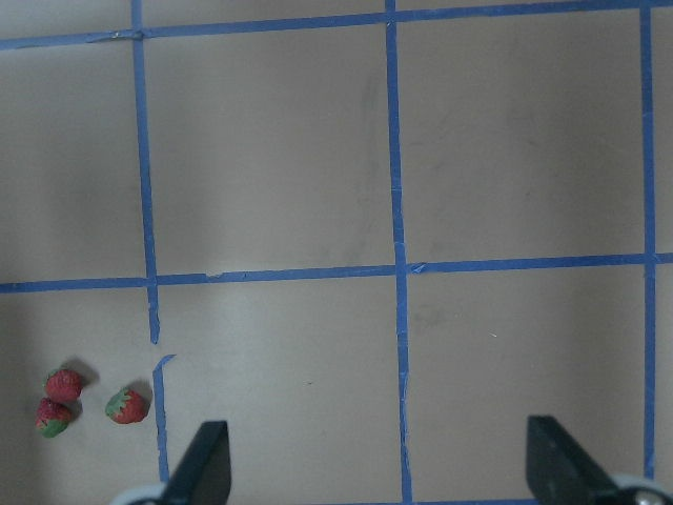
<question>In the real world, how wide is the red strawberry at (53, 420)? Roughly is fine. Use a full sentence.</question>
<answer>For the red strawberry at (53, 420), the width is 0.03 meters.</answer>
